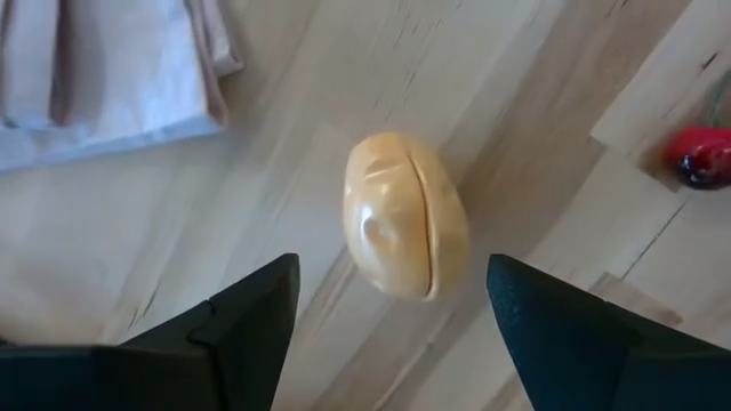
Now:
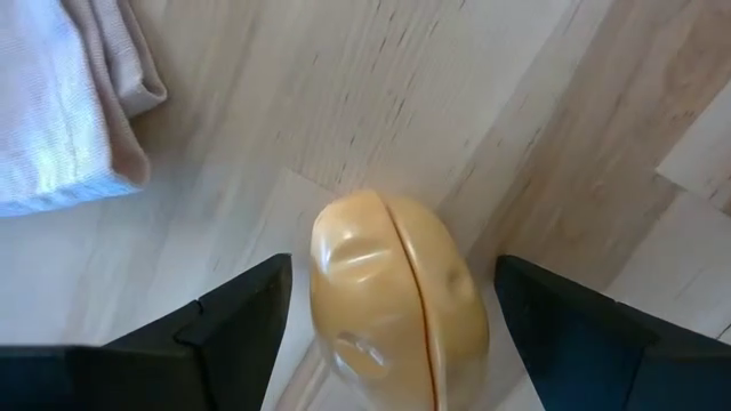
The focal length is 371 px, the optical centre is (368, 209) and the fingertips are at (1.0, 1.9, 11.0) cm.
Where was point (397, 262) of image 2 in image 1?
[407, 177]
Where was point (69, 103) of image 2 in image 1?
[177, 64]
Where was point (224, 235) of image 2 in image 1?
[274, 173]
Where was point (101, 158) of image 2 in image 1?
[199, 104]
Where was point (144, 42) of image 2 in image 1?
[230, 27]
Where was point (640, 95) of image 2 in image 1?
[578, 78]
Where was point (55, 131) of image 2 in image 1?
[164, 85]
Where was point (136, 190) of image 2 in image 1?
[218, 129]
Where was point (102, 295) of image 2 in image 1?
[174, 221]
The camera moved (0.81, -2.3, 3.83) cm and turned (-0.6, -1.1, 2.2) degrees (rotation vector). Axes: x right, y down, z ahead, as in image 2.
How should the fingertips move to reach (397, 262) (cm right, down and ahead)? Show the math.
Same point in image 1: (407, 177)
Lens distortion: small
With the camera's turn undone = (407, 177) rotated by (0.6, 1.1, -2.2) degrees = (413, 171)
Shift in y = 171 - 262 = -91 px
Pixels from centre = 171 - 209 = -38 px
Depth = (focal length × move down - pixels from centre × move ahead) / shift = (371 × (-2.3) - (-38) × 3.83) / (-91) = (-853.3 - (-145.54)) / (-91) = -707.76 / (-91) = 7.8 cm
Right of the camera = (x - centre x) × depth / focal length = (397 - 368) × 7.8 / 371 = 0.6 cm
Down from the camera = (y - centre y) × depth / focal length = (262 - 209) × 7.8 / 371 = 1.1 cm
From the fingertips = (right, down, depth) - fingertips = (0.6, 1.1, 7.8) - (1.0, 1.9, 11.0) = (-0.4, -0.8, -3.2) cm
Would closing now pinch that exact spot? no
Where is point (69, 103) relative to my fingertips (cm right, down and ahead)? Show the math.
Same point in image 1: (177, 64)
Lens distortion: small
With the camera's turn undone = (177, 64) rotated by (0.6, 1.1, -2.2) degrees = (180, 68)
Shift in x = 180 - 69 = 111 px
Pixels from centre = 180 - 368 = -188 px
Depth = (focal length × move right - pixels from centre × move ahead) / shift = (371 × 0.81 - (-188) × 3.83) / 111 = (300.51 - (-720.04)) / 111 = 1020.55 / 111 = 9.2 cm
Right of the camera = (x - centre x) × depth / focal length = (69 - 368) × 9.2 / 371 = -7.4 cm
Down from the camera = (y - centre y) × depth / focal length = (103 - 209) × 9.2 / 371 = -2.6 cm
From the fingertips = (right, down, depth) - fingertips = (-7.4, -2.6, 9.2) - (1.0, 1.9, 11.0) = (-8.4, -4.5, -1.8) cm
Would closing now pinch that exact spot? no
